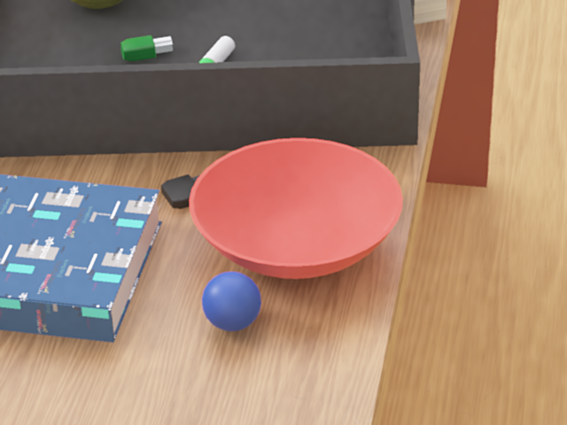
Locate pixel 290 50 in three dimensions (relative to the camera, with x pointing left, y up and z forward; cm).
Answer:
(-0.6, 13.6, 143.7)

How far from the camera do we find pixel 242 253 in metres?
1.216

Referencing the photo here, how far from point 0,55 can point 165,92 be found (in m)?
0.212

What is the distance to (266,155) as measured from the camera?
1266mm

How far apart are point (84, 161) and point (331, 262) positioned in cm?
25.9

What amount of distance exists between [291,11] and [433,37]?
0.127 meters

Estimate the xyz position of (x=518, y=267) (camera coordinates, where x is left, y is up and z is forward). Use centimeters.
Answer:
(-30.1, -7.1, 220.1)

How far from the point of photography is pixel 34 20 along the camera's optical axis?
148.3 cm

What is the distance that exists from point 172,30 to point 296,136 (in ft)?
0.667

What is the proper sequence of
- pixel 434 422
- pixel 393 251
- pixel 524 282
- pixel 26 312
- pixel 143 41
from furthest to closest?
pixel 524 282, pixel 434 422, pixel 143 41, pixel 393 251, pixel 26 312

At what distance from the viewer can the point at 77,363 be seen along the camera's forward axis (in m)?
1.136

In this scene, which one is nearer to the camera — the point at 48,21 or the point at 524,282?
the point at 48,21

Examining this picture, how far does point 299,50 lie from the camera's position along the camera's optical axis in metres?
1.435

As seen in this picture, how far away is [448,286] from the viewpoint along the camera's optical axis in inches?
85.61

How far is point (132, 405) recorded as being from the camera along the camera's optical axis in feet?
3.618

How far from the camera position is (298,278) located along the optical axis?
117.9 centimetres

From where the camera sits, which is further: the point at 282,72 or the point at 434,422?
the point at 434,422
